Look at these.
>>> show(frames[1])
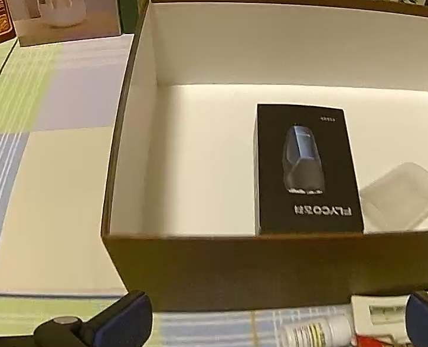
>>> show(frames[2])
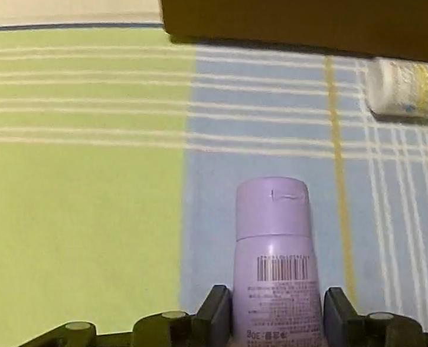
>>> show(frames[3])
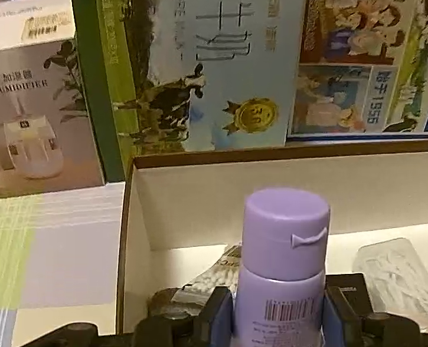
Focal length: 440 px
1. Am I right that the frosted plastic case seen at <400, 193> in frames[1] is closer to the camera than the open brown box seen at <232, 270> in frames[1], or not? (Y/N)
N
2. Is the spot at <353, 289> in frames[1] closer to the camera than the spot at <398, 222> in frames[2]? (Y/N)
N
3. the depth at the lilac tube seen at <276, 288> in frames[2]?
Around 141 millimeters
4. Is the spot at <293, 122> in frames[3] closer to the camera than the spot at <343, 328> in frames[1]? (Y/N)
N
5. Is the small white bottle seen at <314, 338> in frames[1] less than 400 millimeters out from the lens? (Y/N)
Y
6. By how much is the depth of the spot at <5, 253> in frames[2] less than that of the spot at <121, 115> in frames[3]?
242 millimeters
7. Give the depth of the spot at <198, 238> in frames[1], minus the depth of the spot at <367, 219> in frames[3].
-181 millimeters
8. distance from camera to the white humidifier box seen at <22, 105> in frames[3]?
Around 392 millimeters
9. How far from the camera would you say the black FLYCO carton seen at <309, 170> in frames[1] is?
Around 341 millimeters
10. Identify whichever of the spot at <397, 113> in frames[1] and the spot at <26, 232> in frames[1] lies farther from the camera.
The spot at <397, 113> in frames[1]
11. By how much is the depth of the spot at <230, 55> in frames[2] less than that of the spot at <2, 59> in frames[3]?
129 millimeters
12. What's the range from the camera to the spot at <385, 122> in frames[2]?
Around 208 millimeters
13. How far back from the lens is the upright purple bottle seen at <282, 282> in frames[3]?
Around 131 millimeters
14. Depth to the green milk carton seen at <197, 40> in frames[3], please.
Around 378 millimeters
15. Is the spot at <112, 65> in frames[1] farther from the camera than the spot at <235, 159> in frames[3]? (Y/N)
Y
